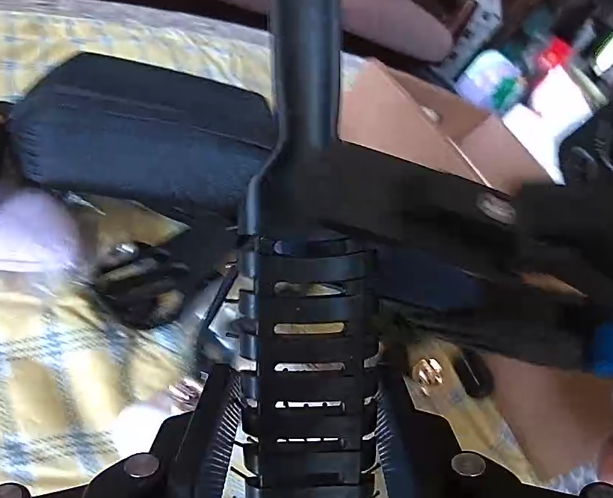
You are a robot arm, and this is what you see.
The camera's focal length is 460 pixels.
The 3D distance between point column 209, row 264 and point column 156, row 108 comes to 7.7cm.
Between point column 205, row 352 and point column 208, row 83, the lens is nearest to point column 205, row 352.
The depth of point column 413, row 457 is 8.0cm.
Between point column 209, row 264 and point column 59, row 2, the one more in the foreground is point column 209, row 264.
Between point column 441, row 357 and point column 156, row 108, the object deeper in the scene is point column 441, row 357.
